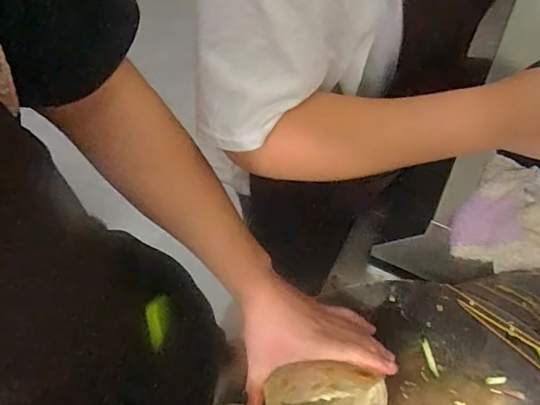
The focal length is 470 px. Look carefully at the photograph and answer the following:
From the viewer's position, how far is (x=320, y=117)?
37.8 cm

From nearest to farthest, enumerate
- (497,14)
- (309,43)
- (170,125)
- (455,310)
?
1. (309,43)
2. (170,125)
3. (455,310)
4. (497,14)

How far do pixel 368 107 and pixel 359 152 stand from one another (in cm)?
4.4

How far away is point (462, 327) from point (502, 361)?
0.163 ft

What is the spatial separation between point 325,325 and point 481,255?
0.17m

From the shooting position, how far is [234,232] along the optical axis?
17.37 inches

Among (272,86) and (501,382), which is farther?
(501,382)

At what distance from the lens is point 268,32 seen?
0.33 meters

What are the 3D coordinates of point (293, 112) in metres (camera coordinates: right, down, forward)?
(0.020, -0.074, 0.380)

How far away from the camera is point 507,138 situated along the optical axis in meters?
0.34

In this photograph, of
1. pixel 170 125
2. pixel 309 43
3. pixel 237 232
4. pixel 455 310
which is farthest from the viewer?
pixel 455 310

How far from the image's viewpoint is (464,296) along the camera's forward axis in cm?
52.0

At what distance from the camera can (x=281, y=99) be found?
1.185 ft

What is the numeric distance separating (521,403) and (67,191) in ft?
1.68

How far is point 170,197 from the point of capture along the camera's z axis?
40.9cm

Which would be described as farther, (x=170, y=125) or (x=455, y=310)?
(x=455, y=310)

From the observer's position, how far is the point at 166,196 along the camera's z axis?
0.41m

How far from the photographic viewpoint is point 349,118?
0.38 m

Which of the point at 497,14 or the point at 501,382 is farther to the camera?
the point at 497,14

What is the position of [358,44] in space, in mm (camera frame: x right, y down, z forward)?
(75, -134, 383)

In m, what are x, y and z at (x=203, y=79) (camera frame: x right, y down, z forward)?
(-0.053, -0.098, 0.370)

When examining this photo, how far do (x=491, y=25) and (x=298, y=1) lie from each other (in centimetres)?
49.7
